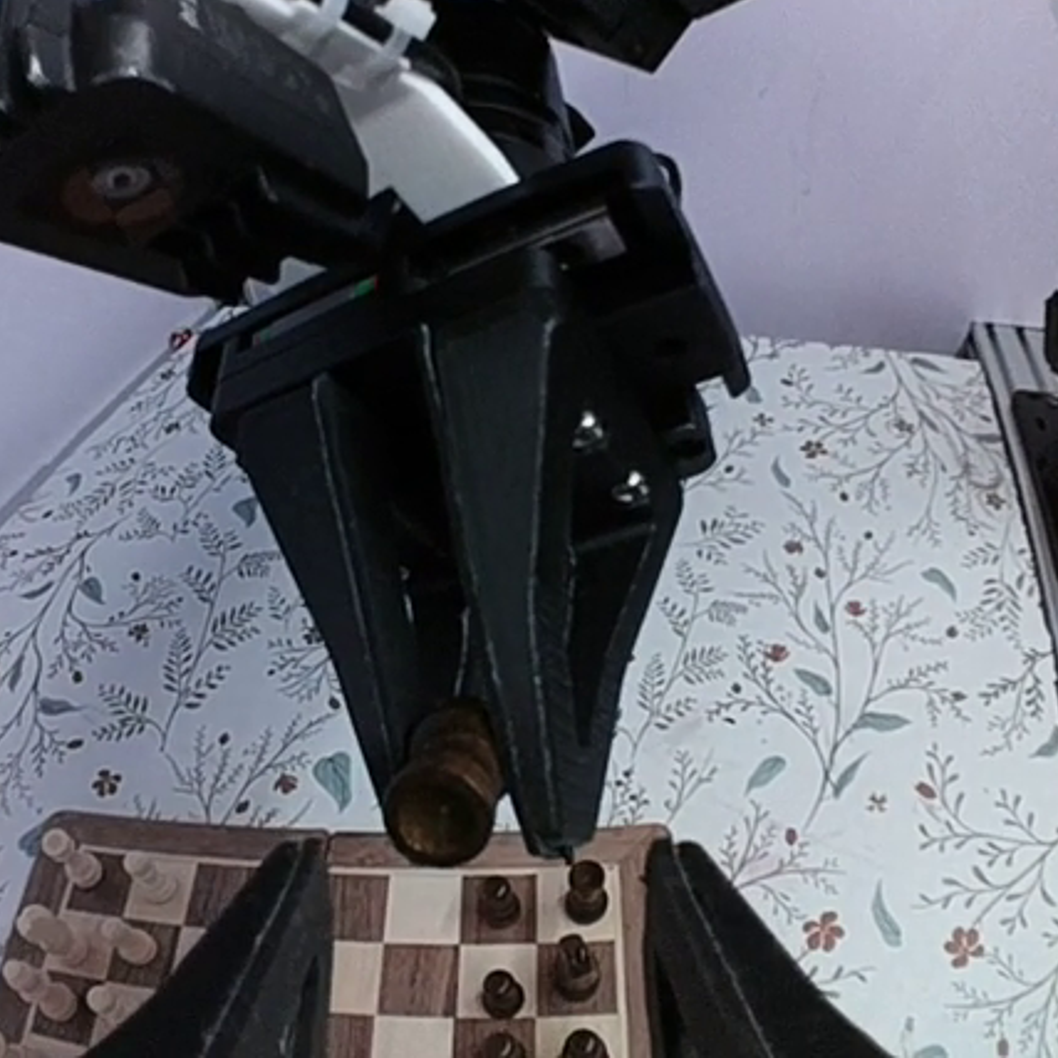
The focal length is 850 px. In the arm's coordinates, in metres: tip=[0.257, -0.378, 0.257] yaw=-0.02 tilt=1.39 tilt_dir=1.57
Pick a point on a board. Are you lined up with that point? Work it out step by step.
Board: pixel (412, 945)
Where the gripper would land if it went straight down: below the picture
Offset right in the picture ≈ -0.053 m
Offset up in the picture ≈ 0.076 m
Picture right, in the arm's axes = (cos(yaw), sin(yaw)) = (cos(-0.02), sin(-0.02)) = (1.000, -0.020)
Picture up, in the arm's axes = (-sin(yaw), cos(yaw)) = (0.020, 1.000)
Move = offset right × picture right + offset up × picture up = -0.053 × (1.000, -0.020) + 0.076 × (0.020, 1.000) = (-0.051, 0.077) m
Target = tip + move = (0.257, -0.378) + (-0.051, 0.077) = (0.206, -0.301) m
Length of the move = √((-0.051)² + 0.077²) = 0.092 m
Lined up (within 0.02 m)? 0.092 ≥ 0.02, so no
